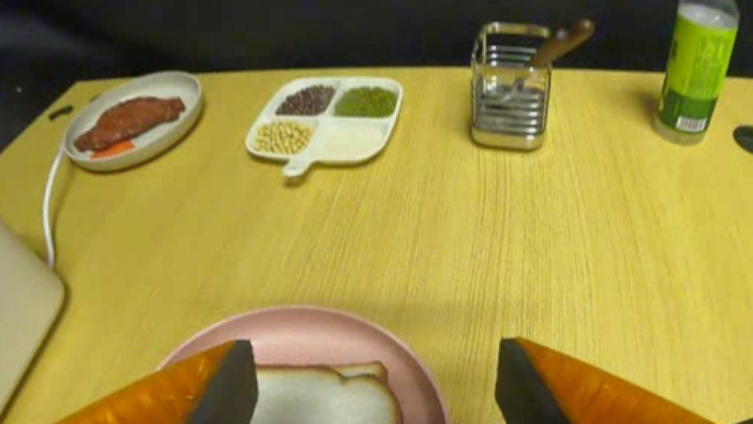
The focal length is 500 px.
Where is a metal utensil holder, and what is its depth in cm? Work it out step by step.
Pixel: (511, 88)
Endpoints: (471, 84), (550, 86)
Apparent size = √((550 − 471)² + (86 − 84)²) = 79 px
Actual size ≈ 7.3 cm
Distance = focal length × actual size / apparent size = 500 × 7.3 / 79 = 46.2 cm
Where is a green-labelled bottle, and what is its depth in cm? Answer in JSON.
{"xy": [697, 50], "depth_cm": 37.1}
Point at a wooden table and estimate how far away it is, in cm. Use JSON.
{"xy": [670, 262], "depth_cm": 32.8}
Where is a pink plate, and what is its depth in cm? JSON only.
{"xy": [424, 391], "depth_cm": 26.7}
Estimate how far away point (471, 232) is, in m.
0.39
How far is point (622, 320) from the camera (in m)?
0.30
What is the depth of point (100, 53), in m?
0.76
